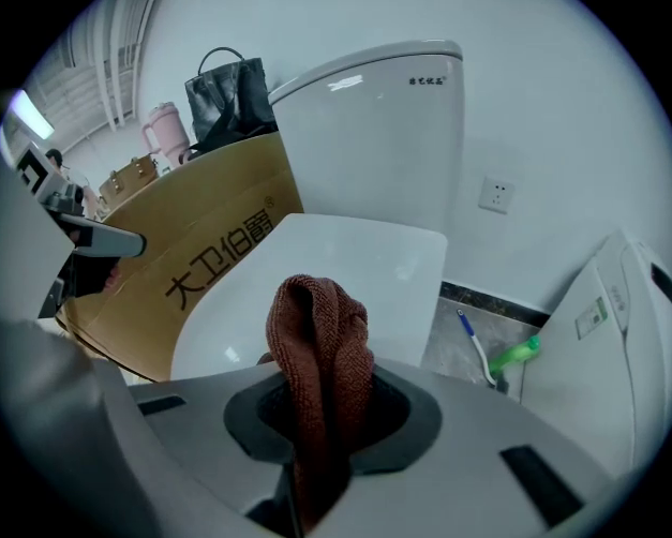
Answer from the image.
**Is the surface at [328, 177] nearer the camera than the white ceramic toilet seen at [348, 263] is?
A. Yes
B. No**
B

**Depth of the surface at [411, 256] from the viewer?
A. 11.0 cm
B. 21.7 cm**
B

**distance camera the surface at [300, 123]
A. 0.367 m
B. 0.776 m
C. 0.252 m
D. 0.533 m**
C

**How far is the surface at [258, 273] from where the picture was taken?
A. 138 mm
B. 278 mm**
B

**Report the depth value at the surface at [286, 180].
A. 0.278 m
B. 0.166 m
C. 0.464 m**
C

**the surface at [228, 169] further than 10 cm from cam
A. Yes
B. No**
A

